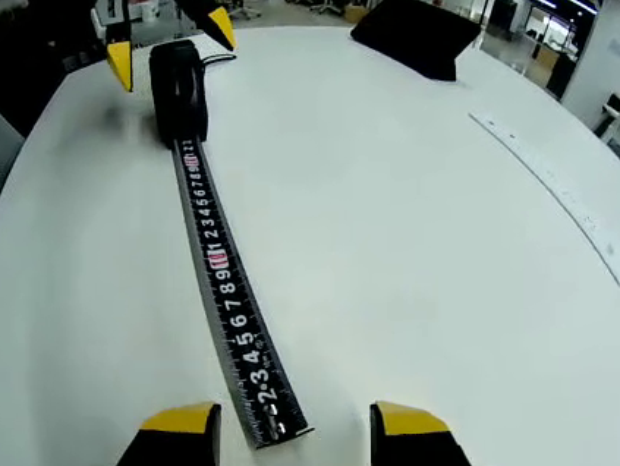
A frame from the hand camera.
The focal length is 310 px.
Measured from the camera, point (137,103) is 12.2 inches away.
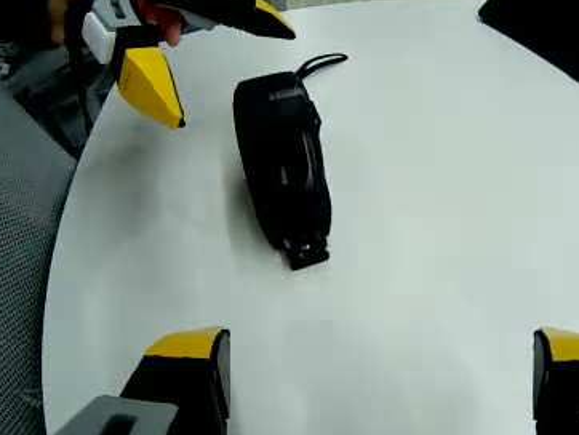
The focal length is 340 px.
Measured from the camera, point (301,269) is 8.1 inches away.
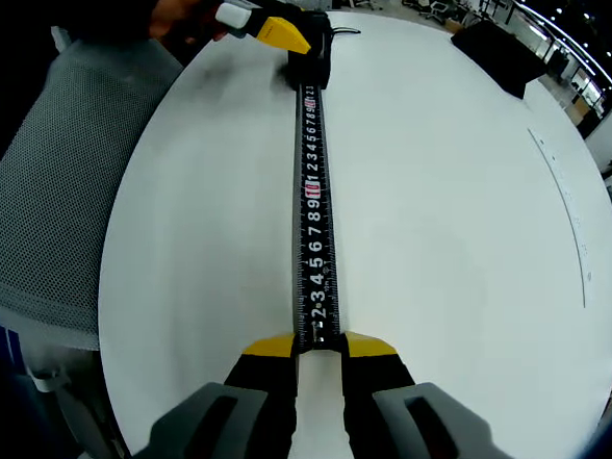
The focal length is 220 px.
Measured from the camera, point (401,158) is 6.6 inches away.
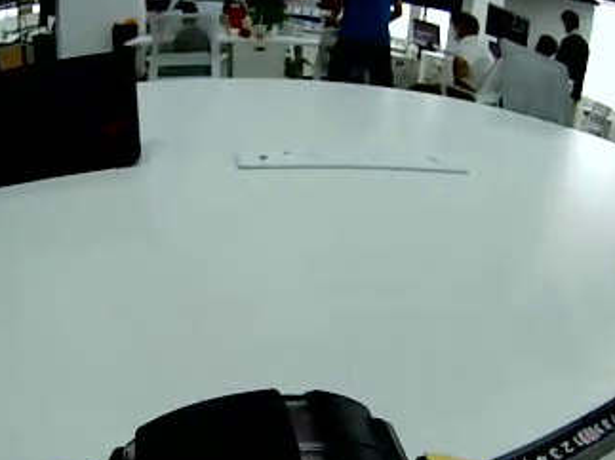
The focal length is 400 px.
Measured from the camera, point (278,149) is 18.4 inches away.
